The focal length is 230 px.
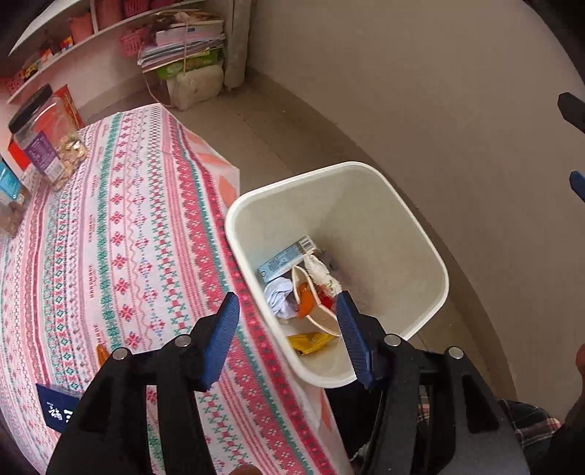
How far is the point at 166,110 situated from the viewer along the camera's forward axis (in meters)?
0.35

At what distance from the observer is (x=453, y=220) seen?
0.42 metres

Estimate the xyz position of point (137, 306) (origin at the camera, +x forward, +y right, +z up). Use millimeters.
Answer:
(180, -149, -63)

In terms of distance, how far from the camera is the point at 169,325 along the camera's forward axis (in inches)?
7.05

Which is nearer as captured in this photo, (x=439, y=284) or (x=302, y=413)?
(x=302, y=413)

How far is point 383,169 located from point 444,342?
1.652ft

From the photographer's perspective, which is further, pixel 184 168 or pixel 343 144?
pixel 343 144

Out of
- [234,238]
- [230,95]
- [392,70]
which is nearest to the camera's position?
[234,238]

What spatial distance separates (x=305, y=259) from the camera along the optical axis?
1.318ft

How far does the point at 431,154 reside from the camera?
0.40m

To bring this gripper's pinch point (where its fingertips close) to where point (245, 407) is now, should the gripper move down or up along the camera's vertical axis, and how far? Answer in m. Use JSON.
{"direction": "down", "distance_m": 0.111}

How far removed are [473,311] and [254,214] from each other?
24.56 inches

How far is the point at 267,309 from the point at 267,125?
2.217 feet

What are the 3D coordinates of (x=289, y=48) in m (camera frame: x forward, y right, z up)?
(0.542, 0.005, 0.643)

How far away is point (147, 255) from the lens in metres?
0.20

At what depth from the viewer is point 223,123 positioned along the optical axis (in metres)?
0.68

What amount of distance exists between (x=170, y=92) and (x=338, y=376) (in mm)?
988

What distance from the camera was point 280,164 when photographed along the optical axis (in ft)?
2.04

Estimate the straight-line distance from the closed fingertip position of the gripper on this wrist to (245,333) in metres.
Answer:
0.08

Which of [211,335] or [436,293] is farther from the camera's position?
[436,293]

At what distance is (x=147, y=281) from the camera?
192 mm

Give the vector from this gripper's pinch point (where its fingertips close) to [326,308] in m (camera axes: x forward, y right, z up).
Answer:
(0.243, 0.067, -0.080)

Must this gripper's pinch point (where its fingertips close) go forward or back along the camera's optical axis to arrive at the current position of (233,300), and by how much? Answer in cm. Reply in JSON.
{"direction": "back", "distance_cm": 2.4}

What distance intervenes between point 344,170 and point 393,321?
0.766 ft

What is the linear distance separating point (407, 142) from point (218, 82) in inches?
28.34

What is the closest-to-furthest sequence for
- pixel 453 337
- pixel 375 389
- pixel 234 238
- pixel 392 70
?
pixel 375 389, pixel 234 238, pixel 392 70, pixel 453 337

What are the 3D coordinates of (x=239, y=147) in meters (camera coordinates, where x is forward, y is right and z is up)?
(0.634, -0.149, 0.288)
